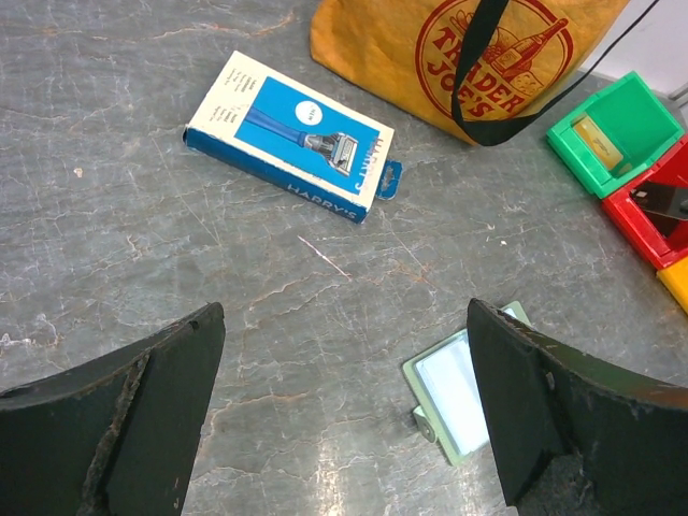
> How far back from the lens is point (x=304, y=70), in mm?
499 mm
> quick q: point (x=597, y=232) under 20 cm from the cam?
no
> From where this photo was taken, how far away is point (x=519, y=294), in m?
0.492 m
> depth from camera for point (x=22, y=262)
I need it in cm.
32.7 cm
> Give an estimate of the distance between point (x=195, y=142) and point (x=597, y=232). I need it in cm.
52.8 cm
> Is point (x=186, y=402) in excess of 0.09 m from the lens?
yes
